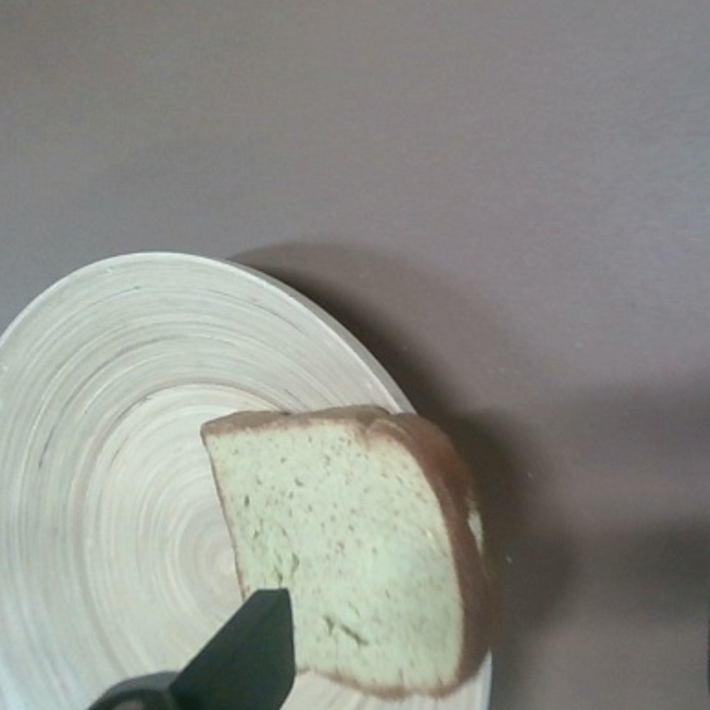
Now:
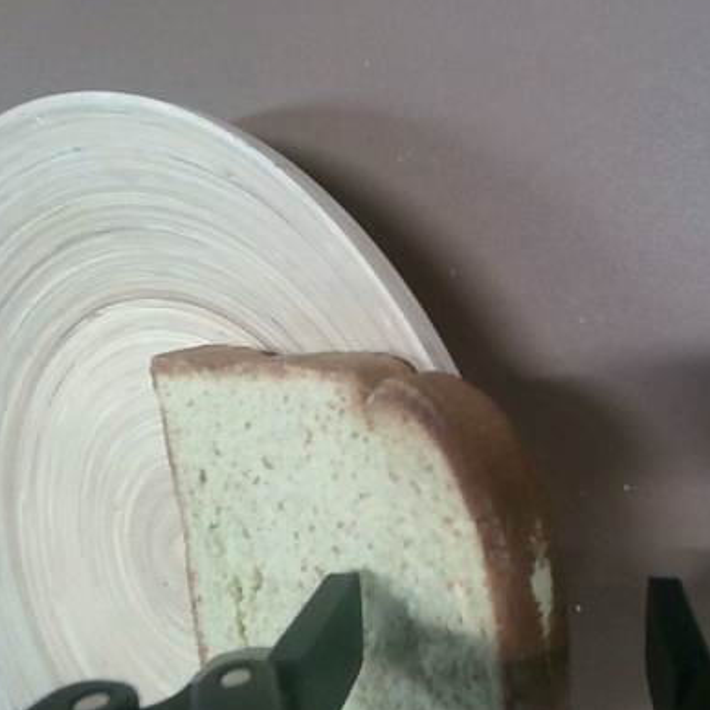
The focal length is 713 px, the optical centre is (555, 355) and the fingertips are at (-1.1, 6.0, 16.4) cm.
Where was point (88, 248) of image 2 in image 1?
[141, 353]
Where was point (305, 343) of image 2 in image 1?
[310, 404]
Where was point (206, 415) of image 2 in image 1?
[249, 458]
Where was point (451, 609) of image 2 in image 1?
[425, 545]
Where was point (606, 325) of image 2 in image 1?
[506, 373]
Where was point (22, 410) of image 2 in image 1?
[87, 476]
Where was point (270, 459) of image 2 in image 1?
[300, 479]
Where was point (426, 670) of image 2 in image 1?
[414, 586]
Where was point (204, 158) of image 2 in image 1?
[235, 291]
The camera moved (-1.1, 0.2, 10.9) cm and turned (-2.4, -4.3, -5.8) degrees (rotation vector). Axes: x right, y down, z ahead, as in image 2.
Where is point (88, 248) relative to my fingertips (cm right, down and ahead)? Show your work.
In image 1: (141, 353)
Lens distortion: small
Without the rotation = (141, 353) rotated by (2.4, 4.3, 5.8) degrees = (212, 286)
Parallax in x = 212 − 88 = 124 px
Pixels from centre = 212 − 555 = -343 px
Depth = (focal length × move right − pixels from centre × move ahead) / parallax = (713 × (-1.1) − (-343) × 10.9) / 124 = (-784.3 − (-3738.7)) / 124 = 2954.4 / 124 = 23.8 cm
Right of the camera = (x − centre x) × depth / focal length = (88 − 555) × 23.8 / 713 = -15.6 cm
Down from the camera = (y − centre y) × depth / focal length = (248 − 355) × 23.8 / 713 = -3.6 cm
Offset = (right, down, depth) − fingertips = (-15.6, -3.6, 23.8) − (-1.1, 6.0, 16.4) = (-14.5, -9.6, 7.4) cm
Between the fingers? no
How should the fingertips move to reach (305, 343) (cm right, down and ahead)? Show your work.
In image 1: (310, 404)
Lens distortion: small
Without the rotation = (310, 404) rotated by (2.4, 4.3, 5.8) degrees = (367, 352)
Parallax in x = 367 − 305 = 62 px
Pixels from centre = 367 − 555 = -188 px
Depth = (focal length × move right − pixels from centre × move ahead) / parallax = (713 × (-1.1) − (-188) × 10.9) / 62 = (-784.3 − (-2049.2)) / 62 = 1264.9 / 62 = 20.4 cm
Right of the camera = (x − centre x) × depth / focal length = (305 − 555) × 20.4 / 713 = -7.2 cm
Down from the camera = (y − centre y) × depth / focal length = (343 − 355) × 20.4 / 713 = -0.3 cm
Offset = (right, down, depth) − fingertips = (-7.2, -0.3, 20.4) − (-1.1, 6.0, 16.4) = (-6.1, -6.3, 4.0) cm
Between the fingers? no
